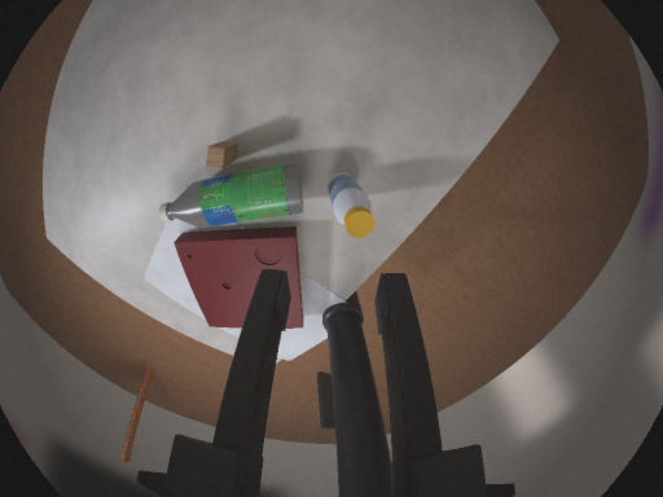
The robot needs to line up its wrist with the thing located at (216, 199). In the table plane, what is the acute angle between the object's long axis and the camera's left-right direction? 4°
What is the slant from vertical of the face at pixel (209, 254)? 90°
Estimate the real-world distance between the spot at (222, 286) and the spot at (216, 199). 18 cm
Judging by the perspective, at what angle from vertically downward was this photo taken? 32°
